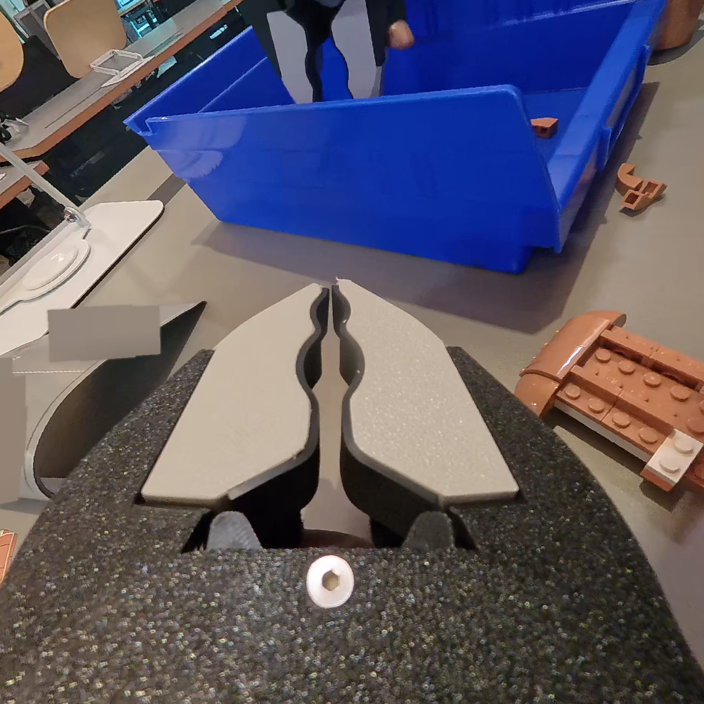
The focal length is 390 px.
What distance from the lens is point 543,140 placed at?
25.8 cm

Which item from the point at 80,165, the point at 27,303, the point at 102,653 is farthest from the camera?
the point at 80,165

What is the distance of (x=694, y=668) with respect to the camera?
0.169ft

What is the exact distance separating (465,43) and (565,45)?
7.3cm

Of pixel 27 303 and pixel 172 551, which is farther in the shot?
pixel 27 303

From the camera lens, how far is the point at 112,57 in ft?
5.020

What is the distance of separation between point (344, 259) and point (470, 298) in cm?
9.1

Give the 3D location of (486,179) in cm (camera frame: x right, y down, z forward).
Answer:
(5.5, -7.1, 15.6)

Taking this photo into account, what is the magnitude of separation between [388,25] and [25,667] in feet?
1.058

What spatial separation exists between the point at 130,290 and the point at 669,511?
36.7 cm

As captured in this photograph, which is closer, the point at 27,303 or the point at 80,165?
the point at 27,303

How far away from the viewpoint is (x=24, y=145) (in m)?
1.333

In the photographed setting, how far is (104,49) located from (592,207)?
2.140 m

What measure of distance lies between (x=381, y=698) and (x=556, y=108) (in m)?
0.342

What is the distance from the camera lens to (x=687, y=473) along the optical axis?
0.136 metres

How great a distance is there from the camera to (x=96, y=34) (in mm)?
1450

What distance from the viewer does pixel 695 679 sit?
0.051 meters

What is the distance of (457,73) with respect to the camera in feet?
1.015

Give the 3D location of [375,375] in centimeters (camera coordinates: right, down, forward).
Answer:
(0.5, 0.5, 8.9)

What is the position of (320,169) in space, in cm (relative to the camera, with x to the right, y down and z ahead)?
(-1.8, -10.1, 20.4)

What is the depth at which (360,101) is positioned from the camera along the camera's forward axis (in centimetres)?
15.1

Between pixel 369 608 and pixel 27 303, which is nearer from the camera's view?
pixel 369 608

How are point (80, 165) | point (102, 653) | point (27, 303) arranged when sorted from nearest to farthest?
point (102, 653)
point (27, 303)
point (80, 165)
